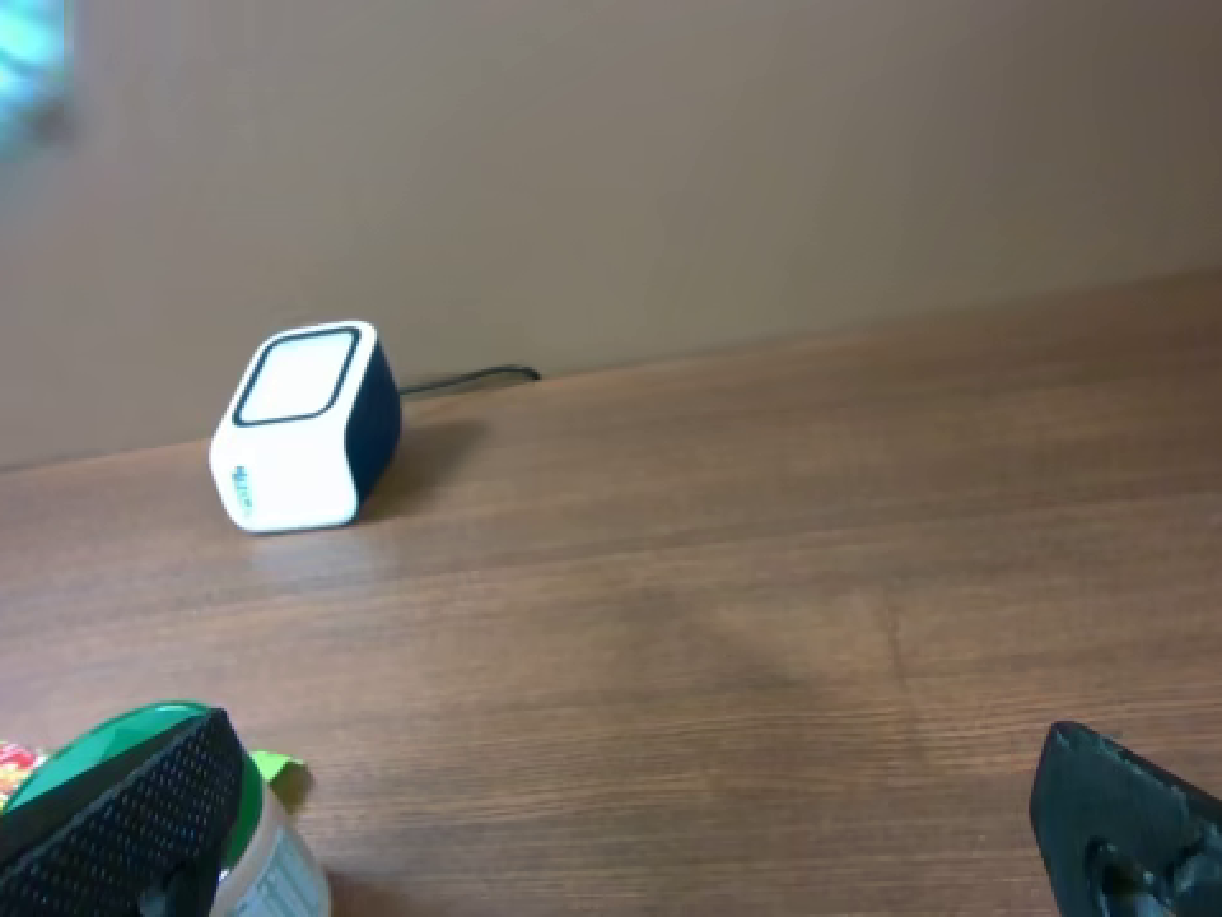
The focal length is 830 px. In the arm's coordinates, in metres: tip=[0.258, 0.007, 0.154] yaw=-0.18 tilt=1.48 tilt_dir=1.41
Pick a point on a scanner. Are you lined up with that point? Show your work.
Scanner: pixel (306, 424)
Spot straight below the gripper: below the picture
Gap right in the picture: about -0.221 m
Gap up in the picture: about 0.363 m
Picture right, in the arm's axes = (cos(yaw), sin(yaw)) = (cos(-0.18), sin(-0.18)) = (0.984, -0.179)
Picture up, in the arm's axes = (-sin(yaw), cos(yaw)) = (0.179, 0.984)
Move = gap right * picture right + gap up * picture up = -0.221 * (0.984, -0.179) + 0.363 * (0.179, 0.984) = (-0.152, 0.397) m
Goal = tip + move = (0.258, 0.007) + (-0.152, 0.397) = (0.106, 0.404) m
Distance to move = sqrt((-0.152)^2 + 0.397^2) = 0.425 m
Lined up (within 0.02 m)? 0.425 >= 0.02, so no
